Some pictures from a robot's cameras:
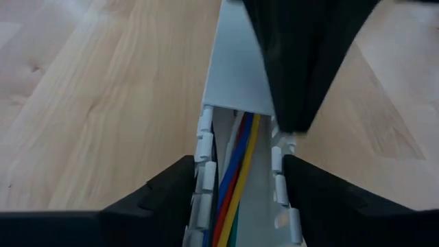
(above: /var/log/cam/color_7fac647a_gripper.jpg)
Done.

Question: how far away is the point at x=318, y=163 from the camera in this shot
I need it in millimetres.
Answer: 156 mm

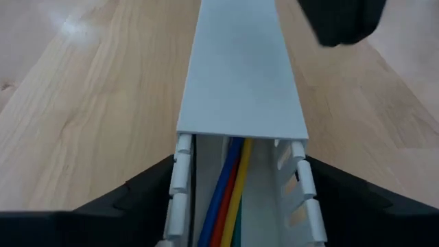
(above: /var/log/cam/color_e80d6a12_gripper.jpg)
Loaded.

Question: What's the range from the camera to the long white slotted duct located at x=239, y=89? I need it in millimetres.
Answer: 103 mm

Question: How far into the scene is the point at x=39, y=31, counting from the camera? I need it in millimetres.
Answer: 202 mm

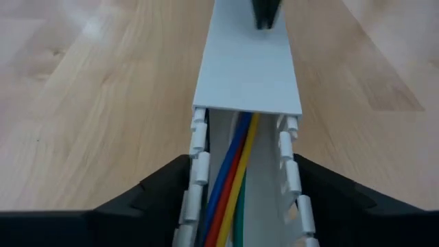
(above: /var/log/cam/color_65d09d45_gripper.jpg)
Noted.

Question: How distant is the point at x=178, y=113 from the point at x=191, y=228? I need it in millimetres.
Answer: 97 mm

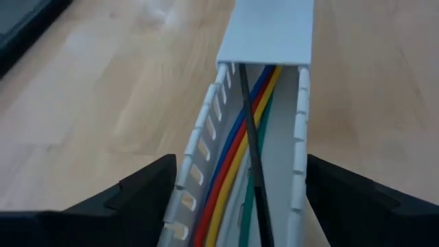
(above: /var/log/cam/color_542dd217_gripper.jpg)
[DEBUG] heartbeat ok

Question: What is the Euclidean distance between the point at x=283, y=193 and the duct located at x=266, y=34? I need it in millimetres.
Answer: 88 mm

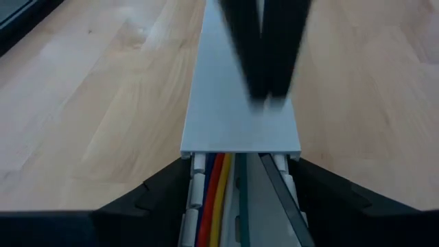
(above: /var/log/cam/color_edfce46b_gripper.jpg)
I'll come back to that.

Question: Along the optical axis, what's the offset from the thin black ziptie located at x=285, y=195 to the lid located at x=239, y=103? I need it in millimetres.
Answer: 23 mm

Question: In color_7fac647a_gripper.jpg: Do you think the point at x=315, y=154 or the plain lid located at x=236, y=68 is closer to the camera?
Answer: the plain lid located at x=236, y=68

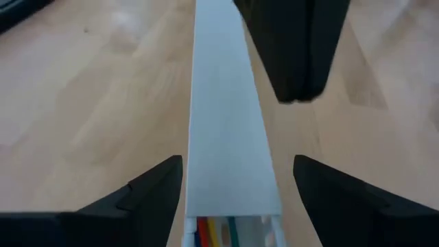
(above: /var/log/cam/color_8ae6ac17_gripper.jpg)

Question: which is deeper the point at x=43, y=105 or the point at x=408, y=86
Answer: the point at x=408, y=86

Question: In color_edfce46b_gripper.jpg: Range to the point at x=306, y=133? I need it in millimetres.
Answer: 149 mm

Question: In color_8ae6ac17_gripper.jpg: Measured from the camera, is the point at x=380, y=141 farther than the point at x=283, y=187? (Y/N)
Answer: Y

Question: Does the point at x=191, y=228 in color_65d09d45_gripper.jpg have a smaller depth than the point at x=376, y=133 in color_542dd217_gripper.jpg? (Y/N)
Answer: Y

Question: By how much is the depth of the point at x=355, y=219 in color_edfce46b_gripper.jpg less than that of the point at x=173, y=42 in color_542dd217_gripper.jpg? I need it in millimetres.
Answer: 161 mm

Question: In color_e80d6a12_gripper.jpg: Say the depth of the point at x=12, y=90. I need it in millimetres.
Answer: 155 mm

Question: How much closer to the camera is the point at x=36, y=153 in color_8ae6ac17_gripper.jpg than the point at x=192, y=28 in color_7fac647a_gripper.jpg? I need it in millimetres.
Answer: 65 mm

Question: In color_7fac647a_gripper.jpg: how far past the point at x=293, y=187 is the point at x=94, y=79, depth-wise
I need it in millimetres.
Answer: 81 mm

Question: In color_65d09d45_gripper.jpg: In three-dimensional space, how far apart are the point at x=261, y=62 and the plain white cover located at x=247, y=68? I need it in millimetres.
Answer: 10 mm

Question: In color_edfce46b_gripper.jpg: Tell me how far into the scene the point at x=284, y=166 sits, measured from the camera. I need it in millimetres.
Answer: 92 mm

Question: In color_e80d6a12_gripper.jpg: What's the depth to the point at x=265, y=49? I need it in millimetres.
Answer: 122 mm

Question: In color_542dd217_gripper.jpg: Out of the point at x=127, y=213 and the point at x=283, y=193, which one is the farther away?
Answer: the point at x=283, y=193

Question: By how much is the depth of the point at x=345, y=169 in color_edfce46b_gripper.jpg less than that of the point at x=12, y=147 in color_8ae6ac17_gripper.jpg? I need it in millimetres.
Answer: 40 mm

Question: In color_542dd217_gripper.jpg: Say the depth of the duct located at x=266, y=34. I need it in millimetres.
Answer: 126 mm

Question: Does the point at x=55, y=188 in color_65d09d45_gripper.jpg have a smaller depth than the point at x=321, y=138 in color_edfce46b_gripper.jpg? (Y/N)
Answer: Y

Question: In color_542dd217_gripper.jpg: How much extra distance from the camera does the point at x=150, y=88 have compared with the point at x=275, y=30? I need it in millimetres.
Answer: 61 mm

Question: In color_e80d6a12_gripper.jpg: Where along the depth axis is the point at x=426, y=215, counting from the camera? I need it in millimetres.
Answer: 49 mm

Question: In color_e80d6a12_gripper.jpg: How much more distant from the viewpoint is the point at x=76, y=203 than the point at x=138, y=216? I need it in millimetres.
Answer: 44 mm

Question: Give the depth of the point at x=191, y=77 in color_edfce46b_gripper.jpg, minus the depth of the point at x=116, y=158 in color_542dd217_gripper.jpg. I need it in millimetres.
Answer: 46 mm

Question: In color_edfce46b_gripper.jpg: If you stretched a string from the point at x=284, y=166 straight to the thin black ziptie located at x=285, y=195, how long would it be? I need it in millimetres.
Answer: 12 mm

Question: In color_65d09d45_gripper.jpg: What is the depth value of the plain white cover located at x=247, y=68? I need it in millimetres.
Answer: 117 mm

